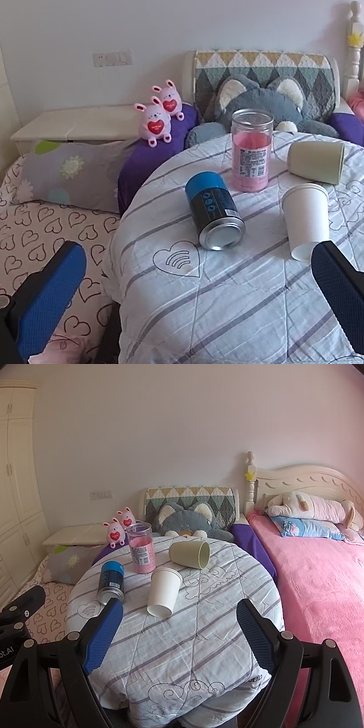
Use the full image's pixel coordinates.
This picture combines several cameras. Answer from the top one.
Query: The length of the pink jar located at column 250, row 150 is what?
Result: Roughly 14.6 centimeters
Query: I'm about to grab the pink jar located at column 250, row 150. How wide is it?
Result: Roughly 6.5 centimeters
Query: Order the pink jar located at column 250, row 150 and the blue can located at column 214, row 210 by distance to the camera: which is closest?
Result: The blue can
